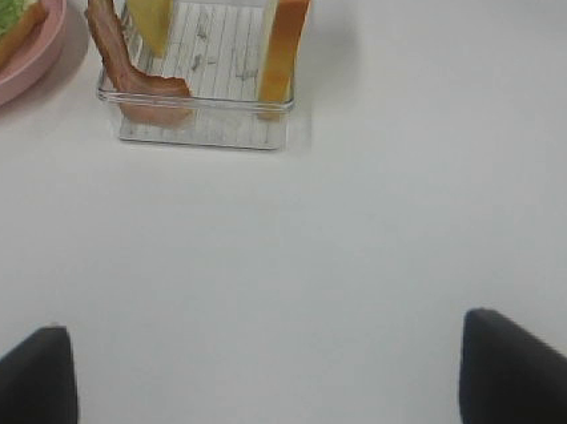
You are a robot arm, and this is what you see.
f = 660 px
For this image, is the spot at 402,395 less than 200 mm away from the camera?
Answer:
Nope.
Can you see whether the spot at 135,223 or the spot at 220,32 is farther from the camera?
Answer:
The spot at 220,32.
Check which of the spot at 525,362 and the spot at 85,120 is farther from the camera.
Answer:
The spot at 85,120.
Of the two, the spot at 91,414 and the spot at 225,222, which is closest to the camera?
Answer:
The spot at 91,414.
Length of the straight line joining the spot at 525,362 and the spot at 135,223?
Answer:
Roughly 353 mm.
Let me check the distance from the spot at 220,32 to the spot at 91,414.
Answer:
Roughly 331 mm.
